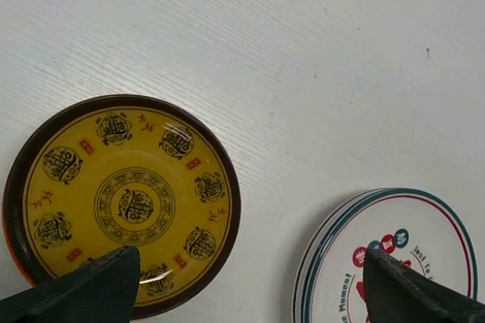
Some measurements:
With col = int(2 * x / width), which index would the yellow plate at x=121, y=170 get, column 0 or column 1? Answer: Column 0.
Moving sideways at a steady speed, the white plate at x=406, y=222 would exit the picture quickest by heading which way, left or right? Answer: Right.
